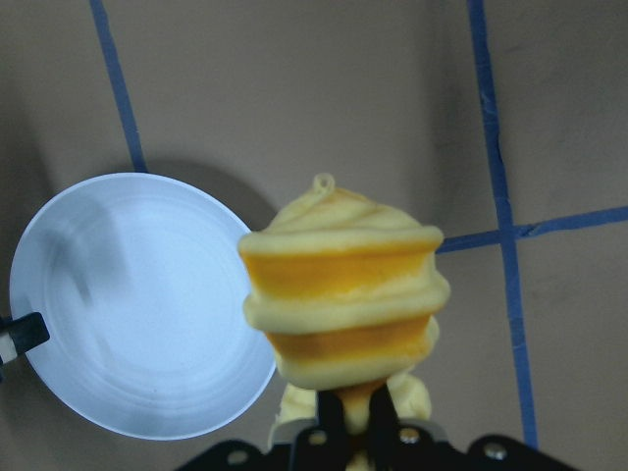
Input: What distance is there between the plate at pixel (137, 304) and the bread at pixel (343, 295)?
Output: 268 millimetres
Input: What depth would a depth sensor at the camera report for the plate at pixel (137, 304)?
Output: 349 millimetres
Input: Looking at this photo, is the bread at pixel (343, 295) or the surface at (363, 51) farther from where the picture was taken?
Output: the surface at (363, 51)
Input: The surface at (234, 162) is how far from the camera?
Output: 321 millimetres
